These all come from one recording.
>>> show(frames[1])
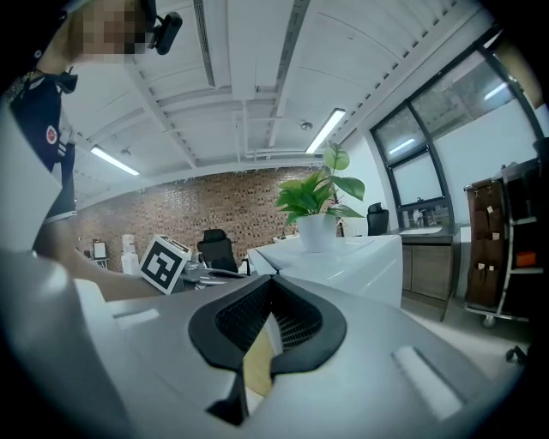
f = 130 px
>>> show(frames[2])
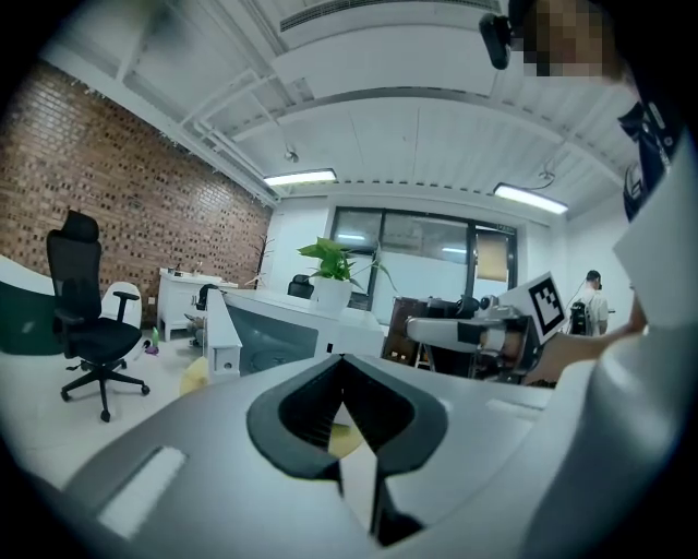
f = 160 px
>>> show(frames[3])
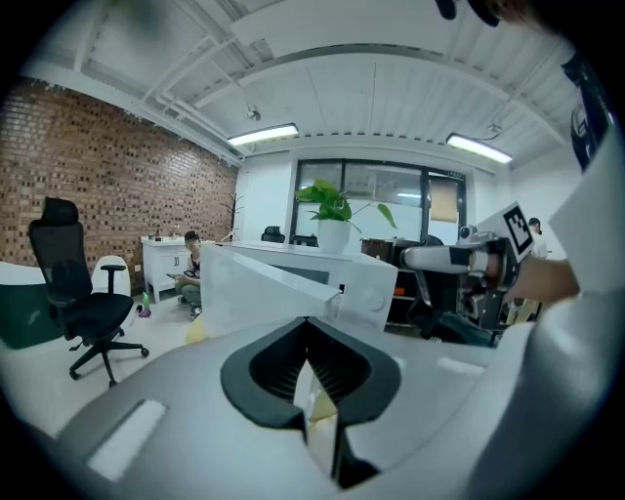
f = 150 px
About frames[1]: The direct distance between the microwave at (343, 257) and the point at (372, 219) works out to 2.52 meters.
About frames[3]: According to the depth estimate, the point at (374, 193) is 2.72 meters from the camera.
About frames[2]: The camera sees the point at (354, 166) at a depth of 2.36 meters.
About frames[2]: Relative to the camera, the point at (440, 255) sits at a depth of 2.75 meters.
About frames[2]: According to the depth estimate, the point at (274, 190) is 3.21 meters from the camera.
